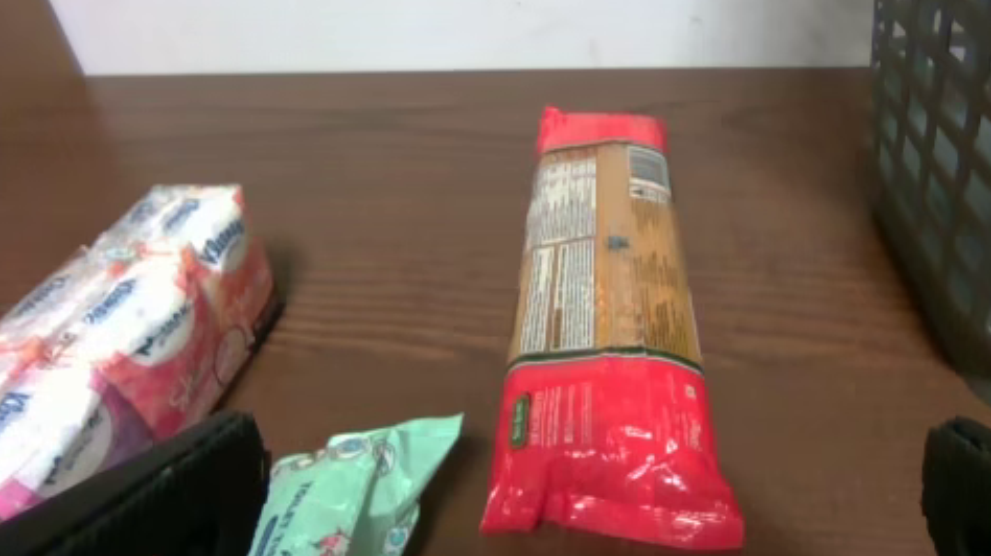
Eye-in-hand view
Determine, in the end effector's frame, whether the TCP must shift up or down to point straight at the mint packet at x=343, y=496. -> Down
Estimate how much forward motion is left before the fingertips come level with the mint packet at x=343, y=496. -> Approx. 83 mm
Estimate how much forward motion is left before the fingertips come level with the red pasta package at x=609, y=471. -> Approx. 108 mm
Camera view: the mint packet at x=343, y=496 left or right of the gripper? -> Left
